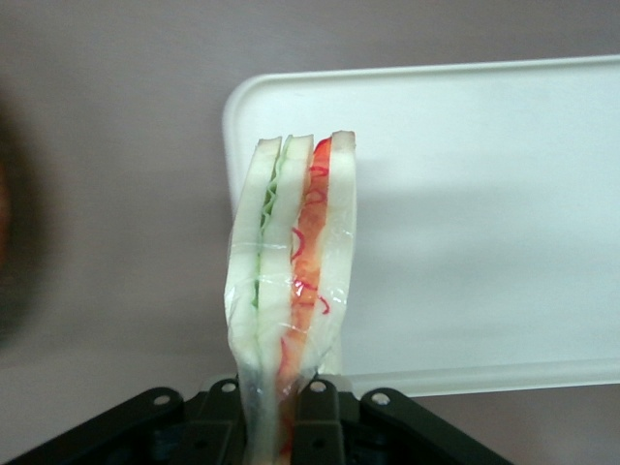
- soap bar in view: 0
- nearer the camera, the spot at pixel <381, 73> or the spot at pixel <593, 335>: the spot at pixel <381, 73>
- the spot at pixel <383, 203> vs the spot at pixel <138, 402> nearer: the spot at pixel <138, 402>
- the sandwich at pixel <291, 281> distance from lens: 0.126 m
